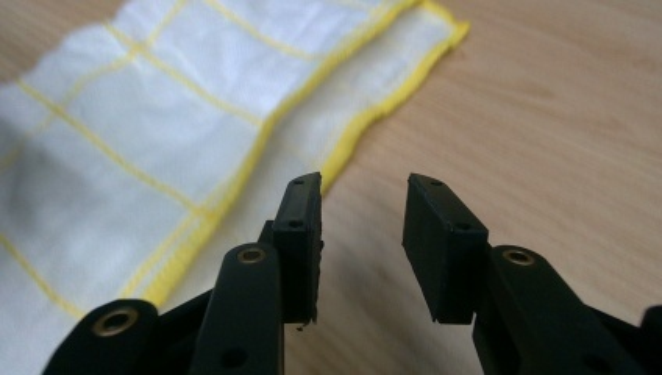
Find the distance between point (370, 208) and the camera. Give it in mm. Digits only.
141
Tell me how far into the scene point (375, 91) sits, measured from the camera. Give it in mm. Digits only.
174
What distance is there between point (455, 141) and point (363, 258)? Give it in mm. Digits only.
74
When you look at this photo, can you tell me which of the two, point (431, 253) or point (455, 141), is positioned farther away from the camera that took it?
point (455, 141)
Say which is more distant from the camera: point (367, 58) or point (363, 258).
point (367, 58)
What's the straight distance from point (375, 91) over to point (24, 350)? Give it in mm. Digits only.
171
